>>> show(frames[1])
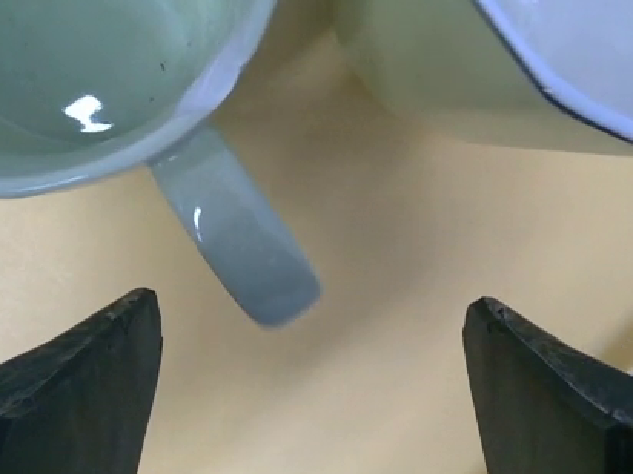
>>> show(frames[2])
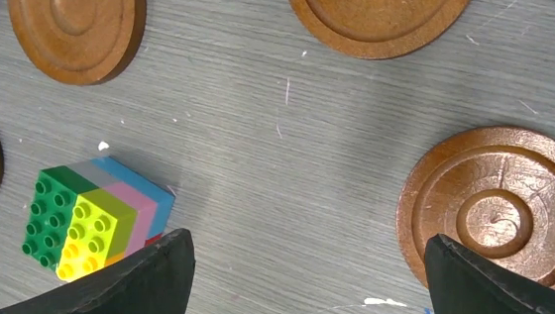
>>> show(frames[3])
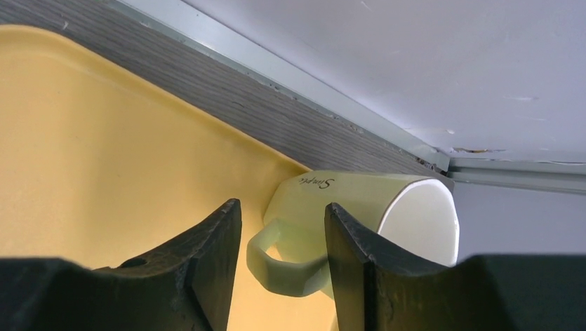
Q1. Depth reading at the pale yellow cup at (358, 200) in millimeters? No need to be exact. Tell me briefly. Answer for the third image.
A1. About 160 mm from the camera.

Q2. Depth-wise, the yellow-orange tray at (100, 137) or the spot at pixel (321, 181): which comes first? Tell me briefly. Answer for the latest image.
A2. the yellow-orange tray at (100, 137)

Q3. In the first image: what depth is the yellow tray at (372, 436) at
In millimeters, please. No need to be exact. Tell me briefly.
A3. Approximately 203 mm.

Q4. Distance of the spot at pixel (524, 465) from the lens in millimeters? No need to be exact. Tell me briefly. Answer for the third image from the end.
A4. I'd say 106 mm.

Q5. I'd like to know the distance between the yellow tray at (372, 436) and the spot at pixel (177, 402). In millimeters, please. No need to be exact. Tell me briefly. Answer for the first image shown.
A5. Straight line: 60 mm.

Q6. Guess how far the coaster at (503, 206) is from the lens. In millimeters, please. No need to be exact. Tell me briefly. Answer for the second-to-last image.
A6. 227 mm, roughly.

